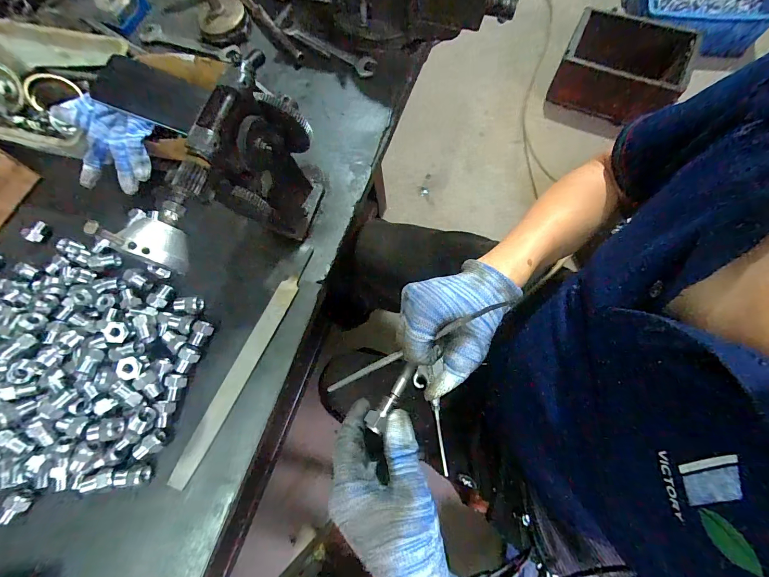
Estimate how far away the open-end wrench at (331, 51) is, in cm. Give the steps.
Edge pixels: (292, 25), (374, 73)
True span parallel to the image plane ≈ 14.4 cm
Span in the image = √((374 − 292)² + (73 − 25)²) = 95 px
Focal length ≈ 340 px
Distance from the camera = focal length × true span / span in the image = 340 × 14.4 / 95 = 51.5 cm
